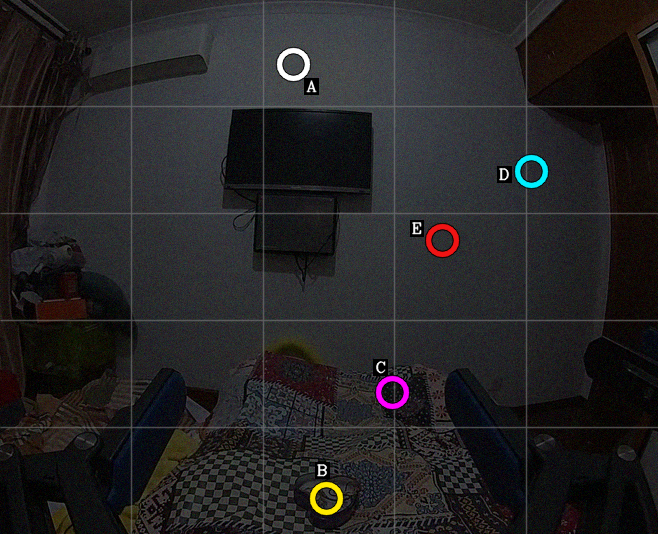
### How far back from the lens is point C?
Around 94 centimeters.

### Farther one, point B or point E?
Point E.

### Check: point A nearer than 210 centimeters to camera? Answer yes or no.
Yes.

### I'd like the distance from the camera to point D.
Around 170 centimeters.

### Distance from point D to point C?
Around 162 centimeters.

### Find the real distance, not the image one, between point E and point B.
Around 151 centimeters.

